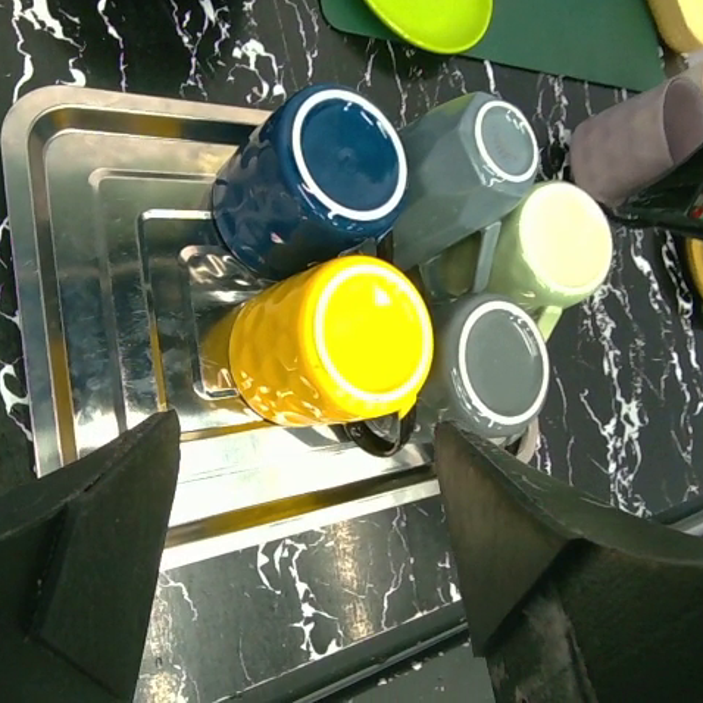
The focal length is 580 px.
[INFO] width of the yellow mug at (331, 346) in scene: 7.9 cm
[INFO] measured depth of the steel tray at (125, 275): 31.3 cm
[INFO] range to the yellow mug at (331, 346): 27.1 cm
